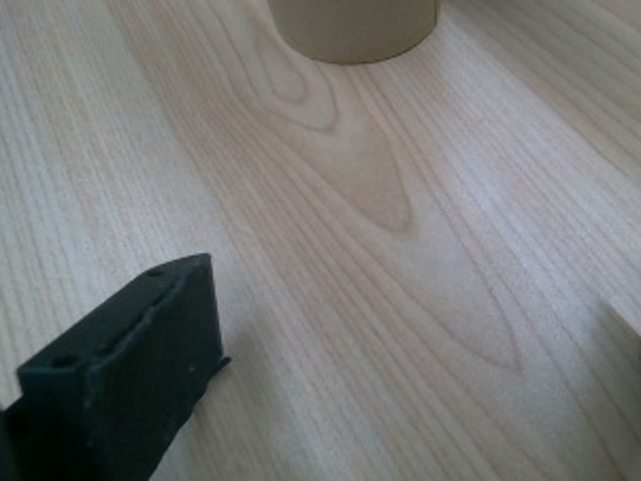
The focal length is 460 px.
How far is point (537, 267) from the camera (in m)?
0.106
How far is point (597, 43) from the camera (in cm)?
14.1
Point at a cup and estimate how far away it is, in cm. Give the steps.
Position in the image: (350, 22)
Edges: (275, 22), (435, 22)
Apparent size = 435 − 275 = 160 px
Real size ≈ 4.7 cm
Depth = focal length × real size / apparent size = 460 × 4.7 / 160 = 13.5 cm
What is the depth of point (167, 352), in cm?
6.5
